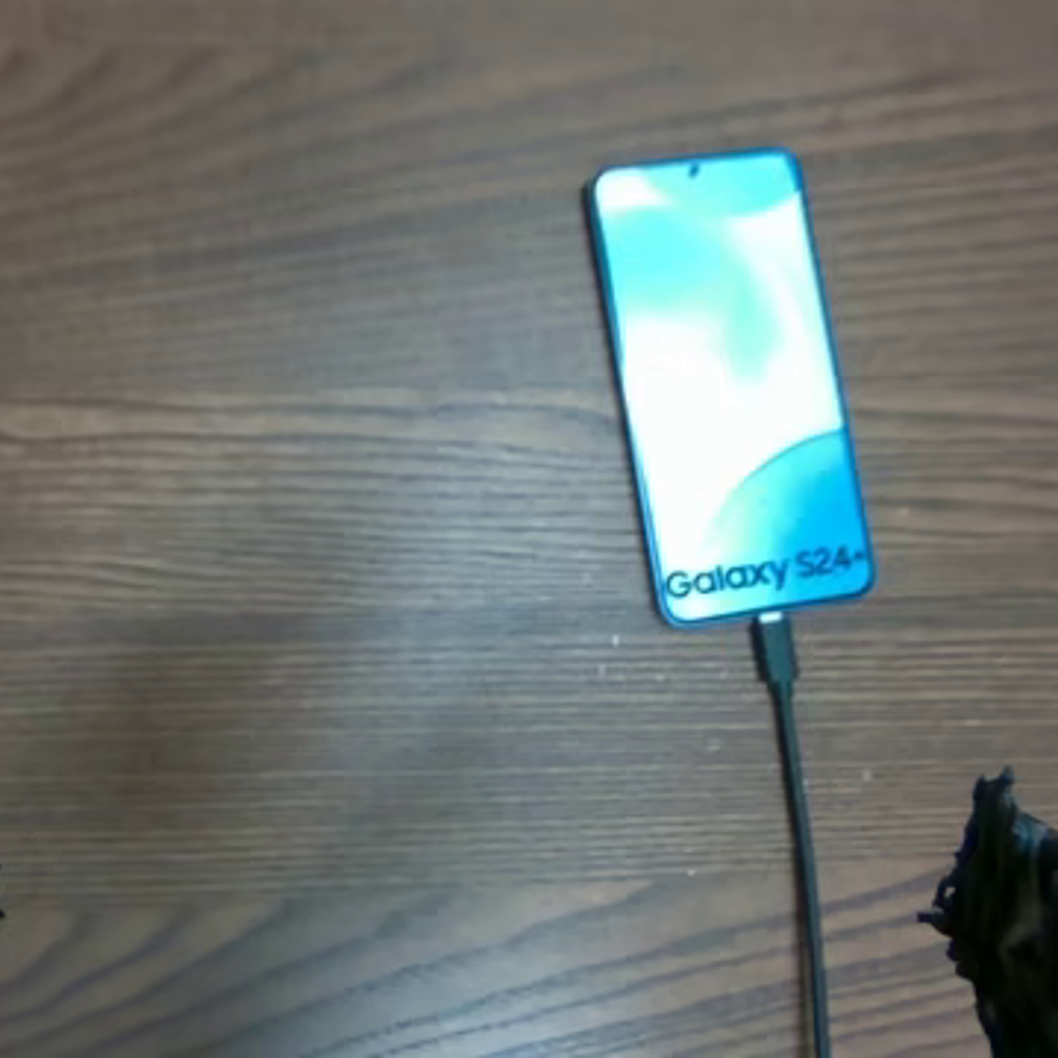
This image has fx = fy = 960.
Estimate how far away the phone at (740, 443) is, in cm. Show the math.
Physical span ~ 15.6 cm
Opposite edges: (689, 159), (771, 610)
Span in the image = sqrt((771 - 689)**2 + (610 - 159)**2) = 458 px
Depth = focal length * physical span / span in the image = 960 * 15.6 / 458 = 32.7 cm
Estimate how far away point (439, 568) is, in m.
0.32
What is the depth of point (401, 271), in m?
0.32
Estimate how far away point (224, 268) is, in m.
0.32
